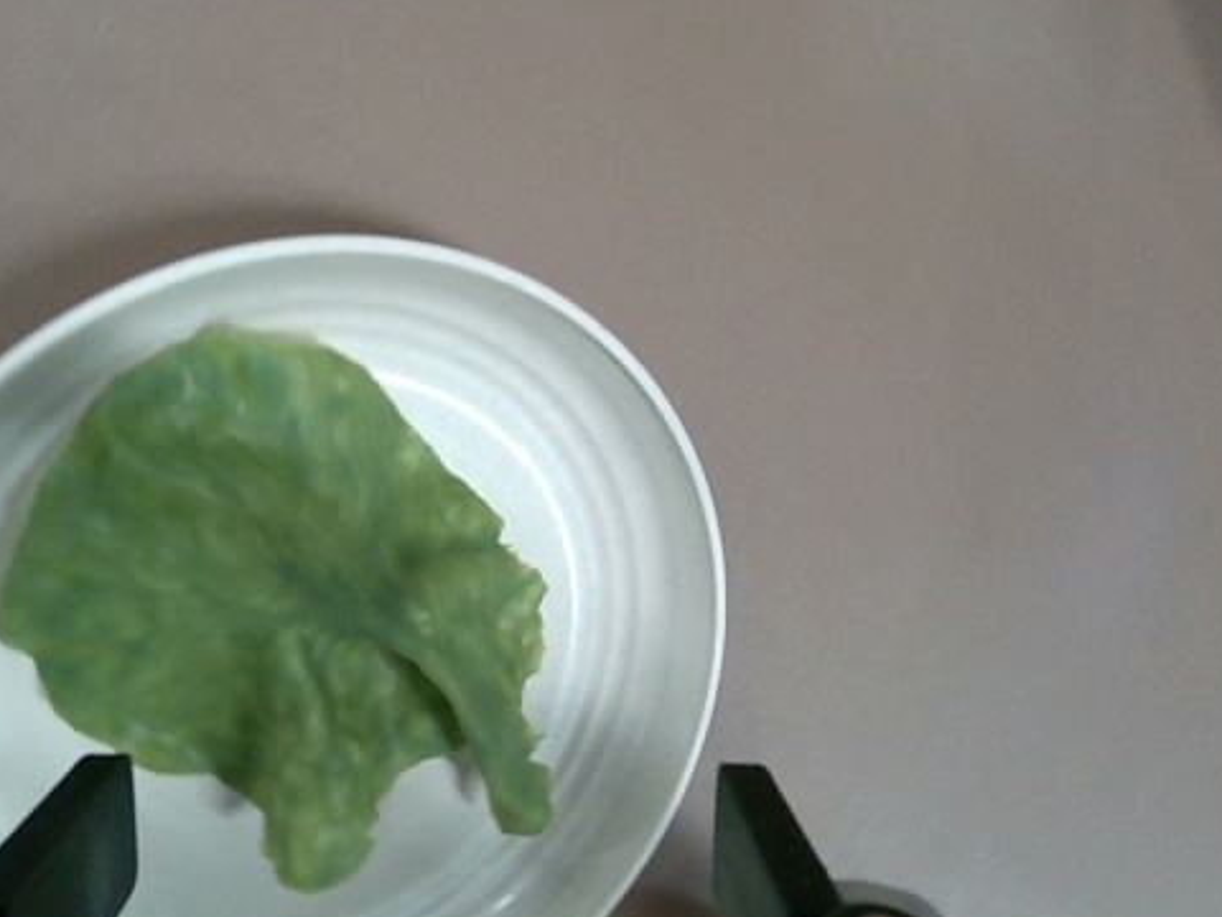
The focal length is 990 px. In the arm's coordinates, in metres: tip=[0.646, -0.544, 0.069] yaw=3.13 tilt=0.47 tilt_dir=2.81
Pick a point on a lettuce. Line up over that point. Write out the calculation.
Lettuce: at (266, 592)
Going straight down, the gripper lands at: (322, 664)
Error right in the picture ≈ -0.011 m
Error up in the picture ≈ 0.019 m
Picture right, in the arm's axes = (cos(yaw), sin(yaw)) = (cos(3.13), sin(3.13)) = (-1.000, 0.012)
Picture up, in the arm's axes = (-sin(yaw), cos(yaw)) = (-0.012, -1.000)
Move = error right × picture right + error up × picture up = -0.011 × (-1.000, 0.012) + 0.019 × (-0.012, -1.000) = (0.011, -0.019) m
Target = tip + move = (0.646, -0.544) + (0.011, -0.019) = (0.657, -0.563) m
Length of the move = √(0.011² + (-0.019)²) = 0.022 m
Lined up already (within 0.02 m)? 0.022 ≥ 0.02, so no
